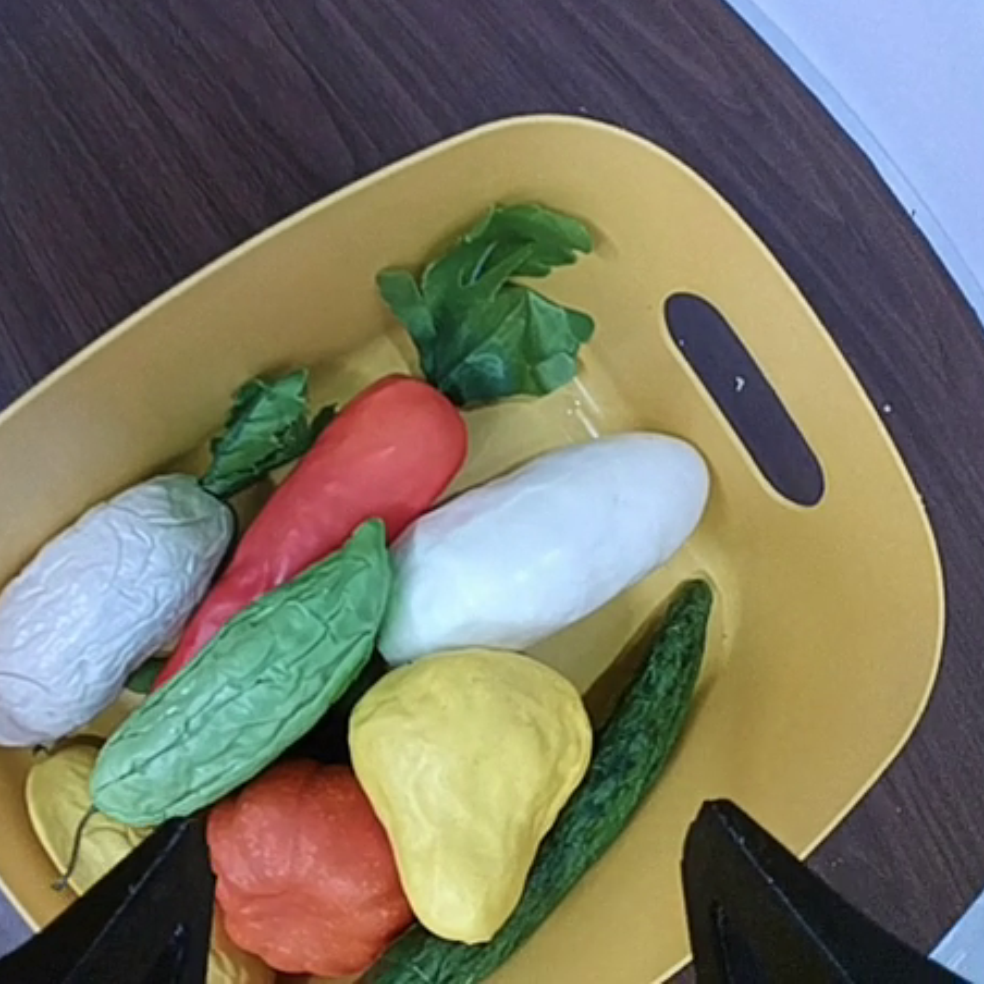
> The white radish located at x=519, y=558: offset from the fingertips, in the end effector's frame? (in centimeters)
2.3 right, 3.0 down and 12.9 forward
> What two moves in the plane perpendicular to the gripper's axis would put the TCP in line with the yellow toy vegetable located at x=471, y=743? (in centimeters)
0.8 right and 5.7 down
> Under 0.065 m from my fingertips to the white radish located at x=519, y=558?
no
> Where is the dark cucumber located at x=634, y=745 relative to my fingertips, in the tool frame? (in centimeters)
6.4 right, 9.3 down and 10.8 forward
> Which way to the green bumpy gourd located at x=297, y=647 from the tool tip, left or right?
left
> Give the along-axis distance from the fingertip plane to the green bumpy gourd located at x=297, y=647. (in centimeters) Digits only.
10.1
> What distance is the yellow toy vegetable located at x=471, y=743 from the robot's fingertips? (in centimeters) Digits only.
9.6
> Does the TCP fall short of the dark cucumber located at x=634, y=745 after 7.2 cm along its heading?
yes
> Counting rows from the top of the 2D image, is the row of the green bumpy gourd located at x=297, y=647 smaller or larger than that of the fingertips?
smaller
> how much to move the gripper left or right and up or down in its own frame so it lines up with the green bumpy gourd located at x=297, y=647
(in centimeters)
4.1 left and 4.3 down
